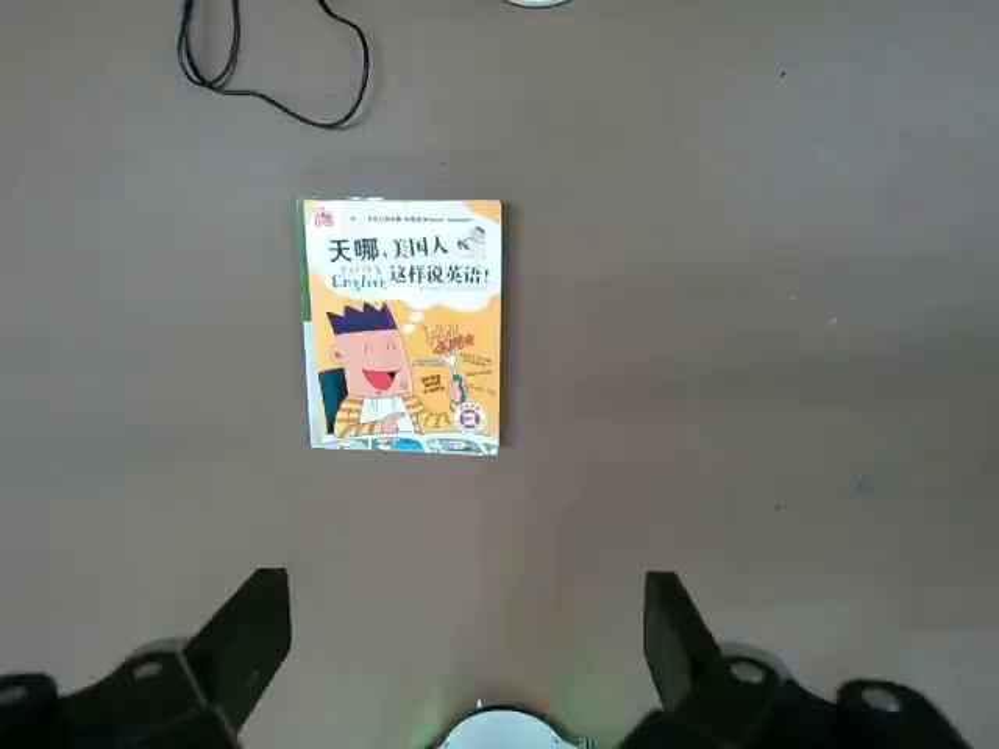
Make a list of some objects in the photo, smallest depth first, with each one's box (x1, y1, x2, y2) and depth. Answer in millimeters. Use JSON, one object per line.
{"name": "black cable", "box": [176, 0, 370, 130], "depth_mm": 534}
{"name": "orange book", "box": [298, 198, 503, 456], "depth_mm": 556}

